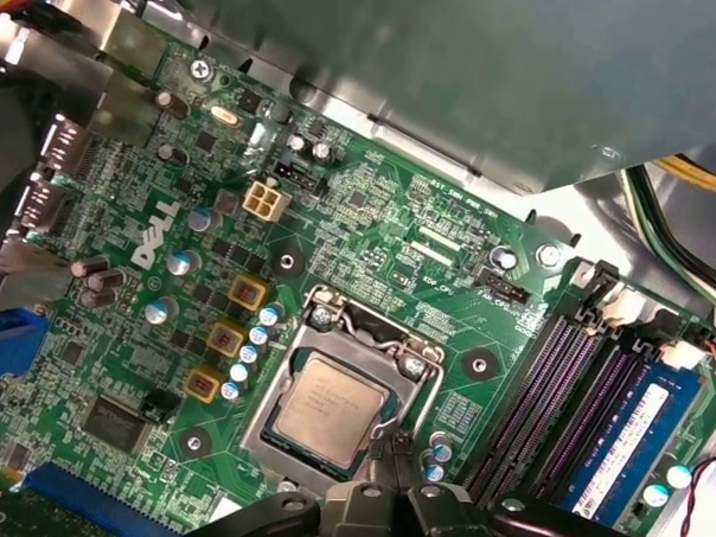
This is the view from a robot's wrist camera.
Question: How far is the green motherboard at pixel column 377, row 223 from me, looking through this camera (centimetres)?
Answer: 16.1 centimetres.

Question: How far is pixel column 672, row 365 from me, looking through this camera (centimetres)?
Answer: 13.7 centimetres.

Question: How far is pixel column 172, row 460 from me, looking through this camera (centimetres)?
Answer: 17.2 centimetres.

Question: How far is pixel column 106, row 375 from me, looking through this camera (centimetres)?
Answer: 17.2 centimetres.

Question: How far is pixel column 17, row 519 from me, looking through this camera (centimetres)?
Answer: 15.1 centimetres.

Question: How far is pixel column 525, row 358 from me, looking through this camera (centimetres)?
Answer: 15.9 centimetres.

